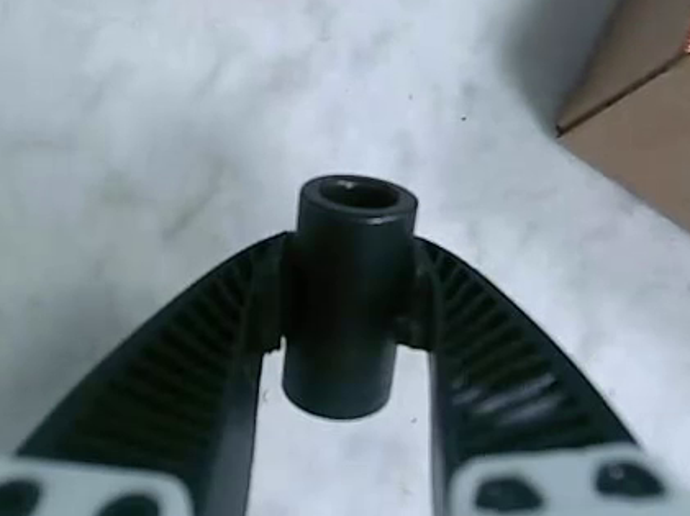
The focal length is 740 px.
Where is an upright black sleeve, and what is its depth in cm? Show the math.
Pixel: (353, 289)
Opposite edges: (332, 419), (365, 177)
Apparent size = sqrt((365 - 332)^2 + (419 - 177)^2) = 244 px
Physical size: about 4.1 cm
Depth = focal length * physical size / apparent size = 740 * 4.1 / 244 = 12.4 cm
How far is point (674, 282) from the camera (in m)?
0.18
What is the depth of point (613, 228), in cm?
18.1
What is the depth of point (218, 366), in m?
0.10
